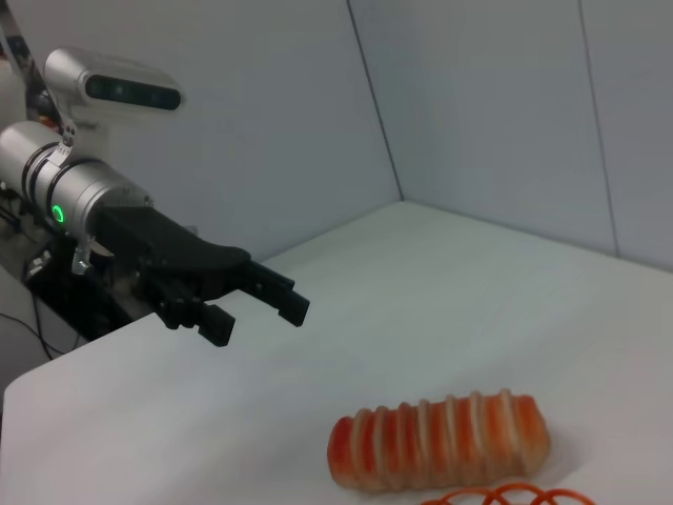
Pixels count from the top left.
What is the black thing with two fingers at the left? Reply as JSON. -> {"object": "robot gripper"}
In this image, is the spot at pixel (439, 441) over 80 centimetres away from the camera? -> No.
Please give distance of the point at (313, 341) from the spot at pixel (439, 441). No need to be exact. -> 27 centimetres.
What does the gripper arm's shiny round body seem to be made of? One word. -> Metal
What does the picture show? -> A robot arm with a black gripper and a camera reaches over a white table holding a ridged orange-red, roll-shaped object and part of an orange looped item.
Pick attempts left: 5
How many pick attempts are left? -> There are 5 pick attempts left.
